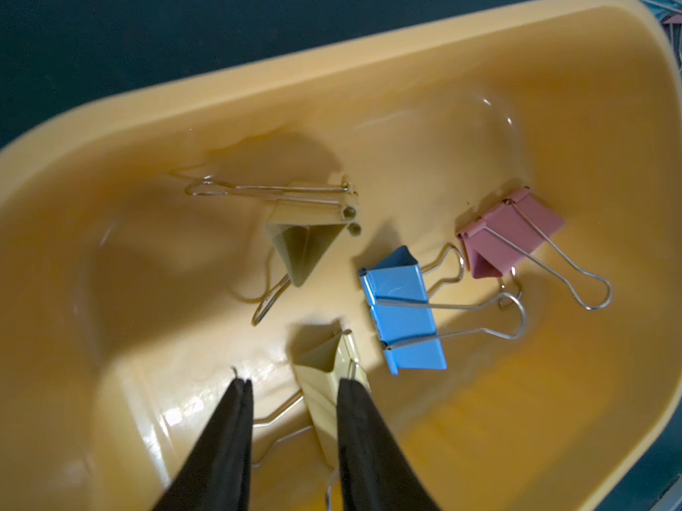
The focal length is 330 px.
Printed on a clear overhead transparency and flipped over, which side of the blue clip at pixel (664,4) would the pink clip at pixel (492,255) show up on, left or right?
right

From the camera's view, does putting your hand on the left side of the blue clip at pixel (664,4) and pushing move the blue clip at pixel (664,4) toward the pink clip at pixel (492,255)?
no

